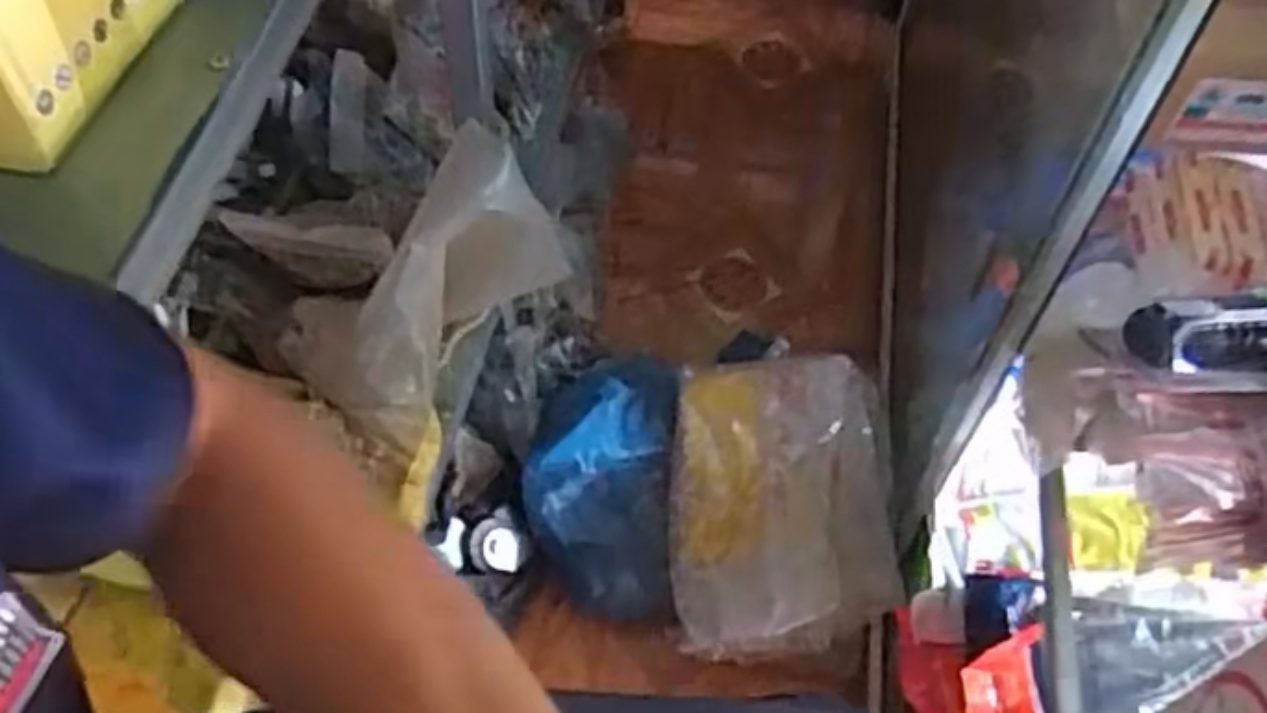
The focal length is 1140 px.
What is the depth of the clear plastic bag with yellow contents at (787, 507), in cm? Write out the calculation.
Edge pixels: (785, 357), (785, 658)
Physical span ≈ 29.0 cm
Span in the image = 658 - 357 = 301 px
Distance from the camera = focal length × physical span / span in the image = 1140 × 29.0 / 301 = 109.8 cm
